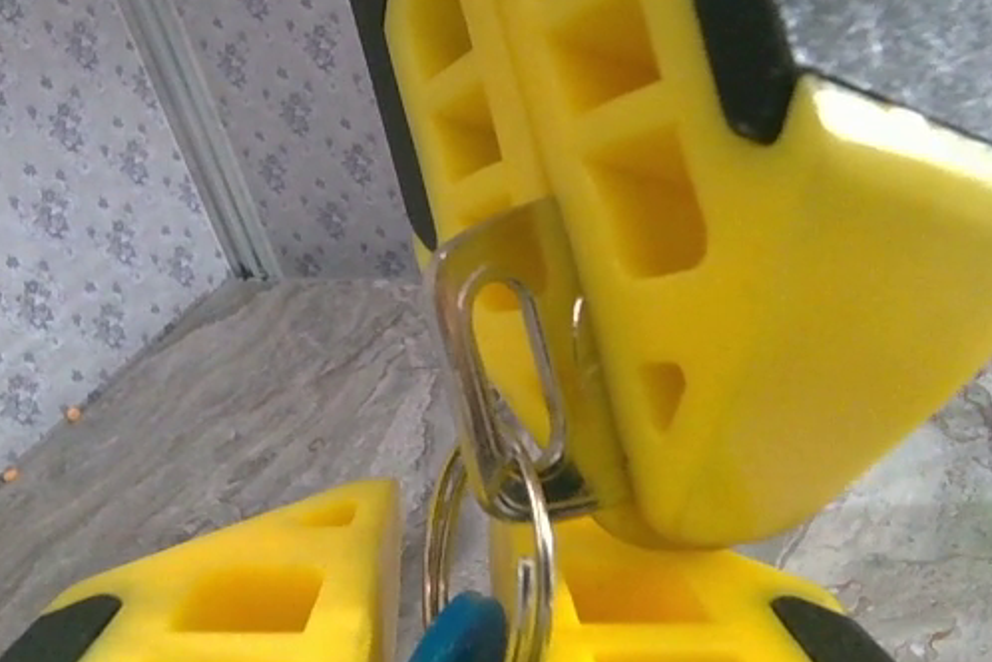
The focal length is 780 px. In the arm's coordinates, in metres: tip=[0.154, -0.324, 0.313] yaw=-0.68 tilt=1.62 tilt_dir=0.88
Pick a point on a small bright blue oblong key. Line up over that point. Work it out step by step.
Small bright blue oblong key: at (465, 643)
Going straight down, the gripper lands: below the picture
Error right in the picture ≈ 0.004 m
Error up in the picture ≈ -0.026 m (measured in the arm's xy plane; from this camera angle, the point appears above the landing spot)
Picture right, in the arm's axes = (cos(yaw), sin(yaw)) = (cos(-0.68), sin(-0.68)) = (0.778, -0.629)
Picture up, in the arm's axes = (-sin(yaw), cos(yaw)) = (0.629, 0.778)
Move = error right * picture right + error up * picture up = 0.004 * (0.778, -0.629) + (-0.026) * (0.629, 0.778) = (-0.013, -0.023) m
Target = tip + move = (0.154, -0.324) + (-0.013, -0.023) = (0.141, -0.347) m
Length of the move = sqrt((-0.013)^2 + (-0.023)^2) = 0.026 m
Lined up before moving (within 0.02 m)? 0.026 >= 0.02, so no
